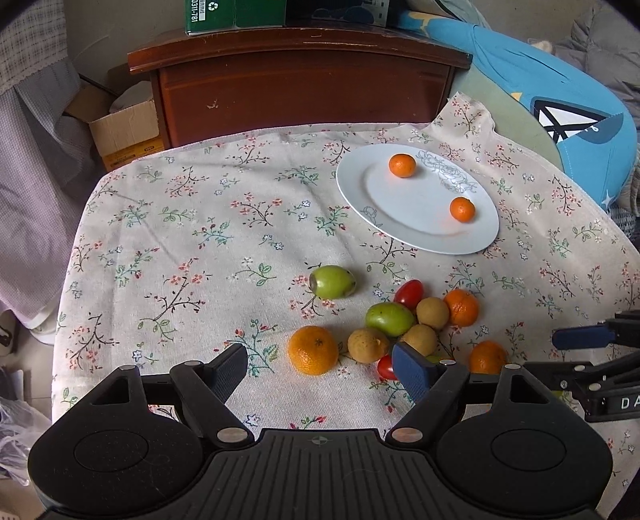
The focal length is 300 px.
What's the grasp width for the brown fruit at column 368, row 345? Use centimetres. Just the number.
3.0
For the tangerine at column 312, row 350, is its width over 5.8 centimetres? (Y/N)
N
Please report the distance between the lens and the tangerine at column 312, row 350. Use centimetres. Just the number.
18.8
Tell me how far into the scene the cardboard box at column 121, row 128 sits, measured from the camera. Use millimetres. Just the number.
371
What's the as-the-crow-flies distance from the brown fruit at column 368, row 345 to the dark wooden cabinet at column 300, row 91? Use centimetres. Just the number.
33.5
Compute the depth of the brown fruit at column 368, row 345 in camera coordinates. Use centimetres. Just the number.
19.6
